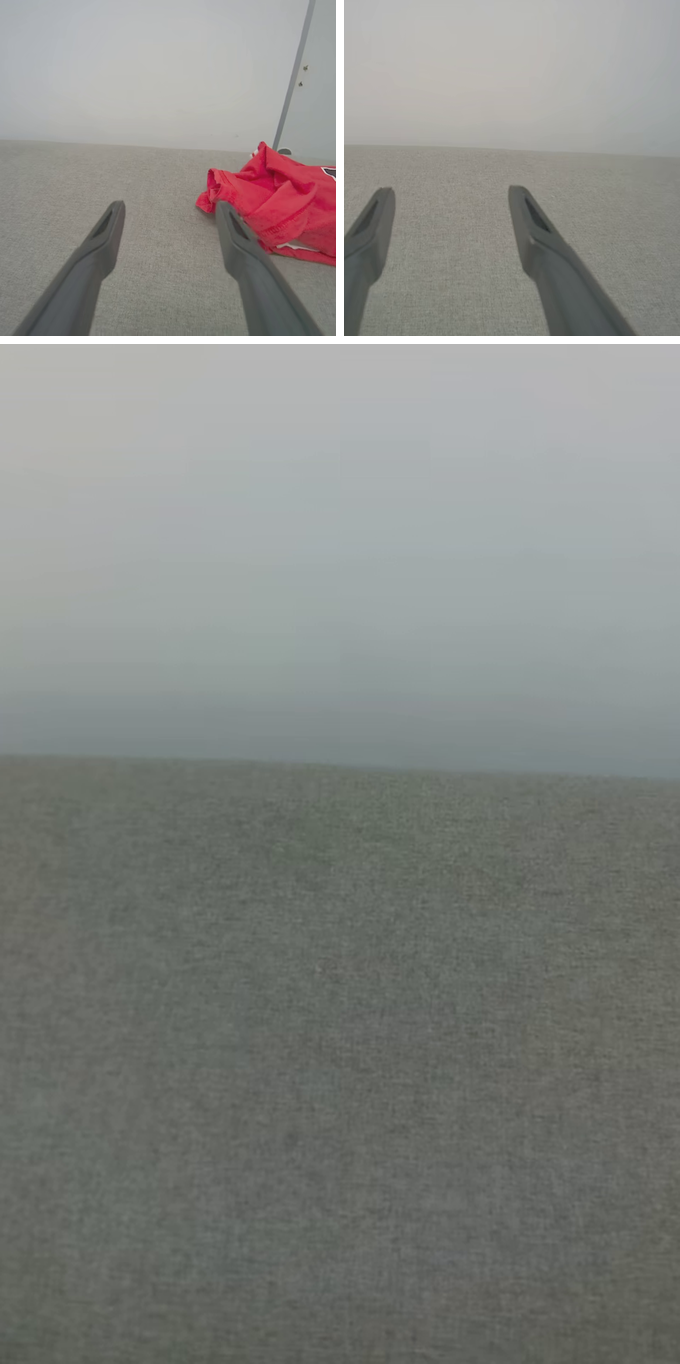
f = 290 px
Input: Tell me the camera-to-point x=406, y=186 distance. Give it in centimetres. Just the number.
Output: 36.2
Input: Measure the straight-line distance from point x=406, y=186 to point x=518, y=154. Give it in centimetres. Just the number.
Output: 21.0
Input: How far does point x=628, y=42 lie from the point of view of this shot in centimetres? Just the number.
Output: 69.1
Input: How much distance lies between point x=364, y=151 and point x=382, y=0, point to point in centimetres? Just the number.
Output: 32.2
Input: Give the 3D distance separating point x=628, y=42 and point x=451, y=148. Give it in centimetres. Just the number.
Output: 47.6
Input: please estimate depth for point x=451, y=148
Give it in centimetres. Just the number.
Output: 50.8
